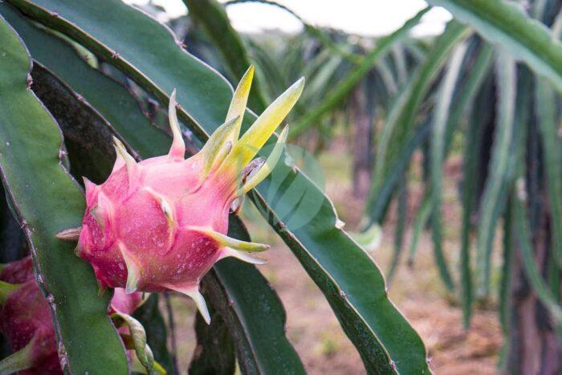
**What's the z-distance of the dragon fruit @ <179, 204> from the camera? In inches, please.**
approximately 20.4 inches

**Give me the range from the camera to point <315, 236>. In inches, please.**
approximately 25.2 inches

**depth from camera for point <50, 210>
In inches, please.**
approximately 21.5 inches

